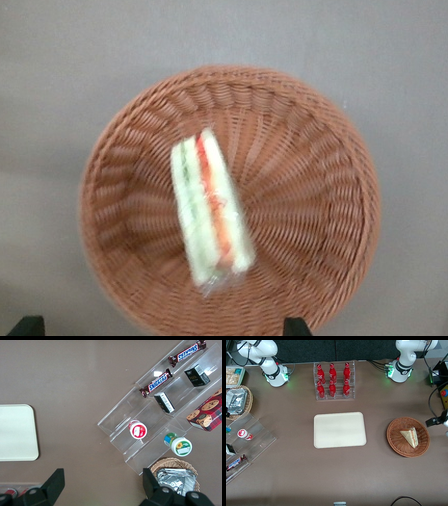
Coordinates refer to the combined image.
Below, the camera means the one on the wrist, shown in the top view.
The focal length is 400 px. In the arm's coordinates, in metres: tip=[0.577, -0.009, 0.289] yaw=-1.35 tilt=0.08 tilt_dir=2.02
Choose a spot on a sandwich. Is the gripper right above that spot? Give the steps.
Sandwich: at (209, 209)
Spot straight below the gripper: (198, 214)
Offset right in the image ≈ 0.009 m
Offset up in the image ≈ 0.004 m
Image right, in the arm's axes = (cos(yaw), sin(yaw)) = (cos(-1.35), sin(-1.35)) = (0.219, -0.976)
Image up, in the arm's axes = (-sin(yaw), cos(yaw)) = (0.976, 0.219)
Move = offset right × image right + offset up × image up = 0.009 × (0.219, -0.976) + 0.004 × (0.976, 0.219) = (0.006, -0.008) m
Target = tip + move = (0.577, -0.009) + (0.006, -0.008) = (0.583, -0.017) m
Distance to move = √(0.006² + (-0.008)²) = 0.010 m
Lined up (within 0.02 m)? 0.010 < 0.02, so yes
